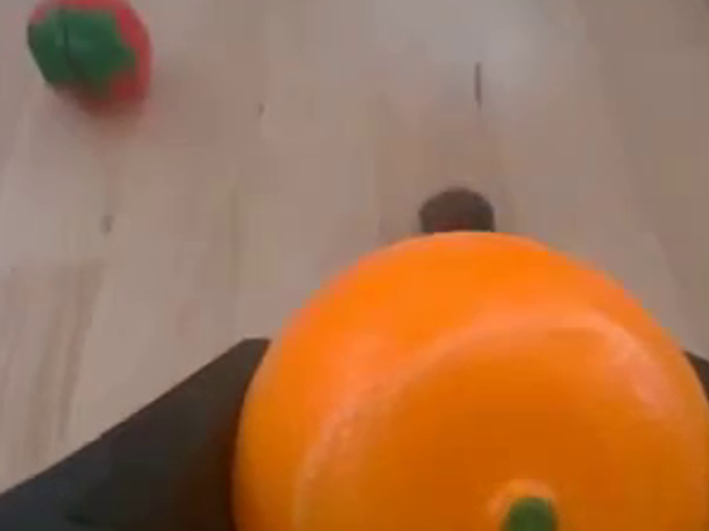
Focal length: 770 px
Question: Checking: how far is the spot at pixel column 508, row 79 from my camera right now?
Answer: around 30.6 centimeters

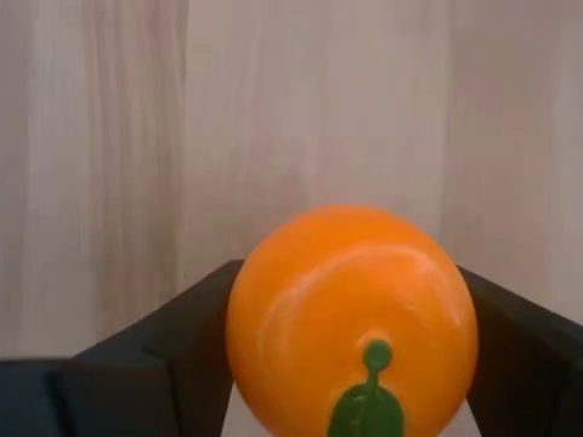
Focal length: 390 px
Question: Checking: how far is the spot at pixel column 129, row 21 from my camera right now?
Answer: around 12.5 centimeters

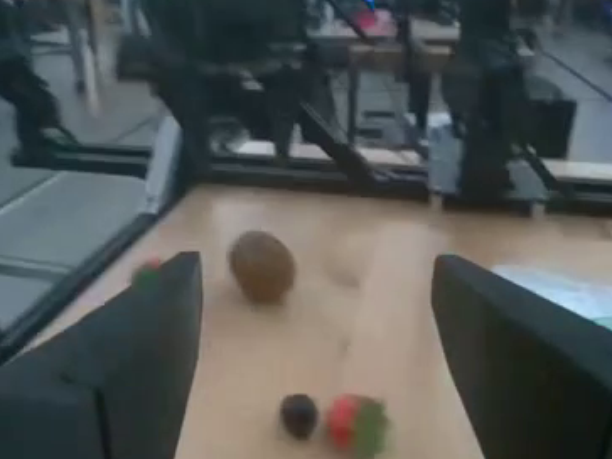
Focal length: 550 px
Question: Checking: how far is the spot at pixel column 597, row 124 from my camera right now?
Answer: around 362.4 centimeters

